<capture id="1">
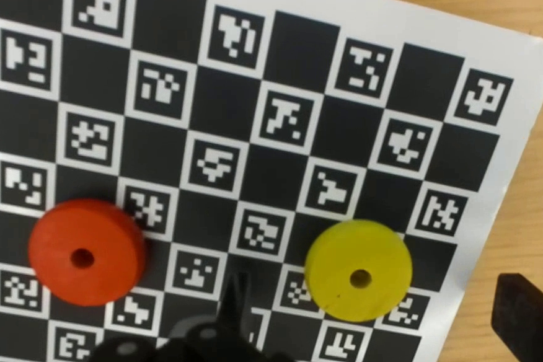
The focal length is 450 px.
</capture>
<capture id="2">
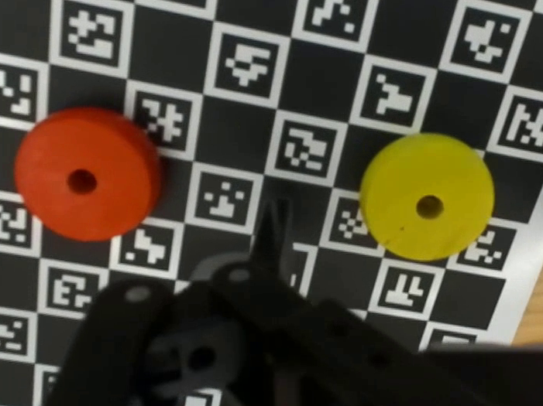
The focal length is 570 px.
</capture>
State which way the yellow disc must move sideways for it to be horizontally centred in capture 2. Left.
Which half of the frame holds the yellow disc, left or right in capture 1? Right.
